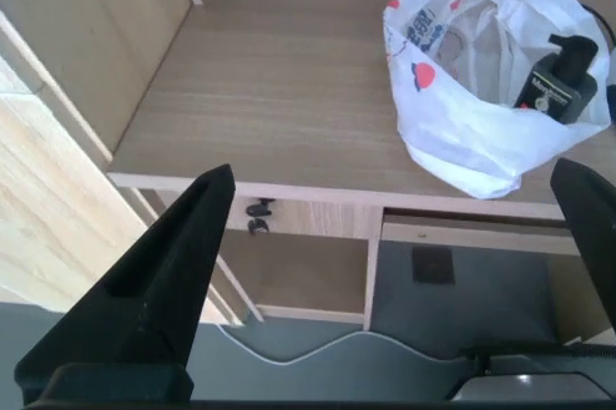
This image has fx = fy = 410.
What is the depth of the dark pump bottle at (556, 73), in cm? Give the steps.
True size ≈ 6.4 cm
Endpoints: (535, 64), (595, 92)
Size in the image = √((595 - 535)² + (92 - 64)²) = 66 px
Depth = focal length · true size / size in the image = 410 · 6.4 / 66 = 39.8 cm
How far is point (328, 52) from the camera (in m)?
0.575
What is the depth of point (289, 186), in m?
0.447
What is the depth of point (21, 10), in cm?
33.8
